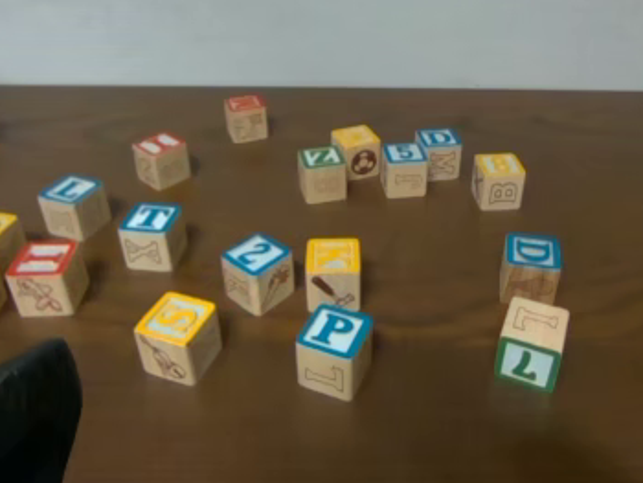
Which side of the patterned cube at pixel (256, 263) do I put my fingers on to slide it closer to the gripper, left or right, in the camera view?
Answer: left
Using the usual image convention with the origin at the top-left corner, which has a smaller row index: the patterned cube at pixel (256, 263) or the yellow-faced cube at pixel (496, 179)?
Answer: the yellow-faced cube
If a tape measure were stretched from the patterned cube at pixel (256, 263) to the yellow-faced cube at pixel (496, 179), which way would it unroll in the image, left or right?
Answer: right
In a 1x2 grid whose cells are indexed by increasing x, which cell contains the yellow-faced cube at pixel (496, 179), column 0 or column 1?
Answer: column 1
